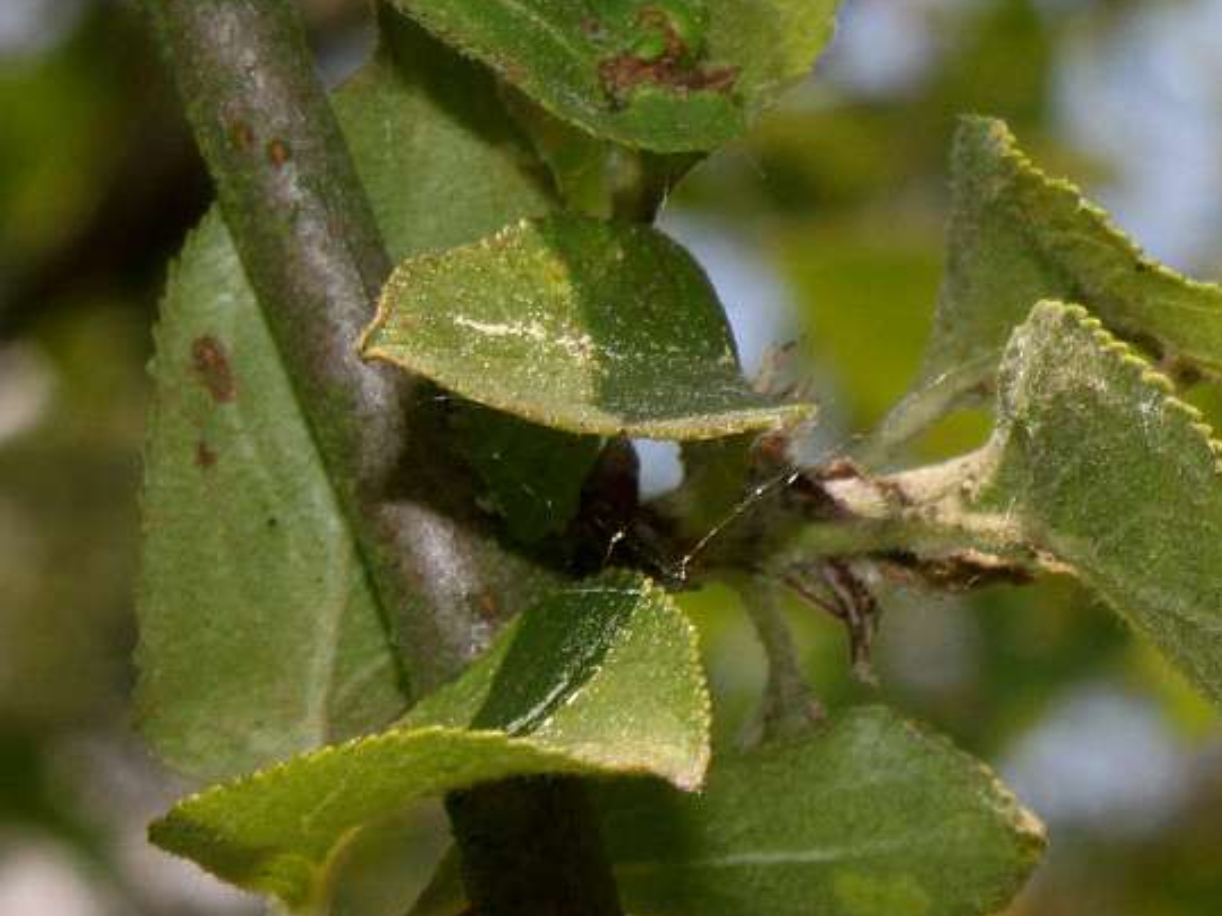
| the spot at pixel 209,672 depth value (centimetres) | 17.2 |
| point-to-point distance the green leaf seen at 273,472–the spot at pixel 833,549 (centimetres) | 2.8 |
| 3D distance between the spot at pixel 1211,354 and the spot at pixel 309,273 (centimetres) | 4.0 |
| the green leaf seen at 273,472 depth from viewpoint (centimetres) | 17.2 |
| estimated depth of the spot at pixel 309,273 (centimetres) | 16.0 |
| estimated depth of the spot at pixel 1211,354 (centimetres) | 16.6 |
